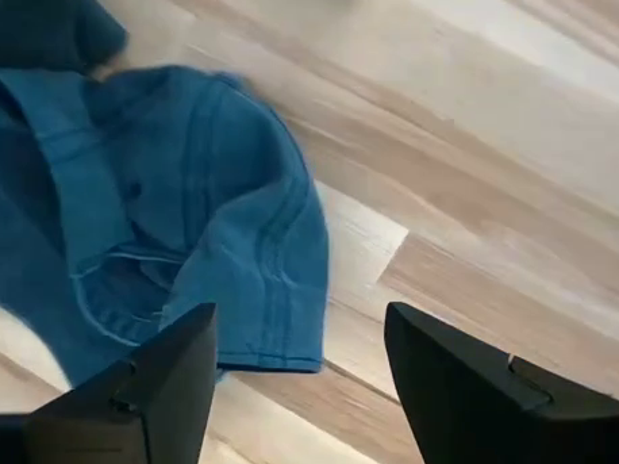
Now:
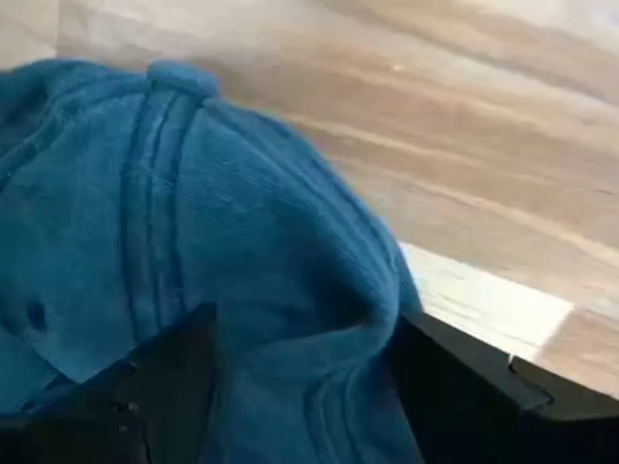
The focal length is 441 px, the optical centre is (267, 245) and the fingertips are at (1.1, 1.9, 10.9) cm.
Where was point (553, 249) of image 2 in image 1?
[400, 198]
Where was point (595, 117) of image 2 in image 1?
[417, 135]
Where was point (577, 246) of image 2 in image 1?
[411, 198]
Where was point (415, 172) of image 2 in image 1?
[341, 151]
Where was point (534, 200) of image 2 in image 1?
[392, 171]
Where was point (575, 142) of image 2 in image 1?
[409, 146]
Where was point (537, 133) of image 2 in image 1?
[393, 138]
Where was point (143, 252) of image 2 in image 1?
[194, 150]
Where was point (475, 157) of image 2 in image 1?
[367, 147]
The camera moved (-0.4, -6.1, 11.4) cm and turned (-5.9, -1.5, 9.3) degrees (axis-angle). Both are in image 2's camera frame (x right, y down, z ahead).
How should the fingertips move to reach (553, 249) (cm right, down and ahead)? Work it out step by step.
Match in image 1: (400, 198)
Lens distortion: small
Without the rotation = (400, 198) rotated by (5.9, 1.5, -9.3) degrees = (402, 128)
Parallax in x = 402 − 553 = -151 px
Pixels from centre = 402 − 267 = 135 px
Depth = (focal length × move right − pixels from centre × move ahead) ÷ parallax = (441 × (-0.4) − 135 × 11.4) ÷ (-151) = (-176.4 − 1539) ÷ (-151) = -1715.4 ÷ (-151) = 11.4 cm
Right of the camera = (x − centre x) × depth ÷ focal length = (553 − 267) × 11.4 ÷ 441 = 7.4 cm
Down from the camera = (y − centre y) × depth ÷ focal length = (249 − 245) × 11.4 ÷ 441 = 0.1 cm
From the fingertips = (right, down, depth) − fingertips = (7.4, 0.1, 11.4) − (1.1, 1.9, 10.9) = (6.3, -1.8, 0.5) cm
Between the fingers? no
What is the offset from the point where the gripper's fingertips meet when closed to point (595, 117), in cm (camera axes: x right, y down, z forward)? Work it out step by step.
Match in image 1: (417, 135)
Lens distortion: small
Without the rotation = (417, 135) rotated by (5.9, 1.5, -9.3) degrees = (411, 59)
Parallax in x = 411 − 595 = -184 px
Pixels from centre = 411 − 267 = 144 px
Depth = (focal length × move right − pixels from centre × move ahead) ÷ parallax = (441 × (-0.4) − 144 × 11.4) ÷ (-184) = (-176.4 − 1641.6) ÷ (-184) = -1818 ÷ (-184) = 9.9 cm
Right of the camera = (x − centre x) × depth ÷ focal length = (595 − 267) × 9.9 ÷ 441 = 7.4 cm
Down from the camera = (y − centre y) × depth ÷ focal length = (117 − 245) × 9.9 ÷ 441 = -2.9 cm
From the fingertips = (right, down, depth) − fingertips = (7.4, -2.9, 9.9) − (1.1, 1.9, 10.9) = (6.3, -4.8, -1.0) cm
Between the fingers? no
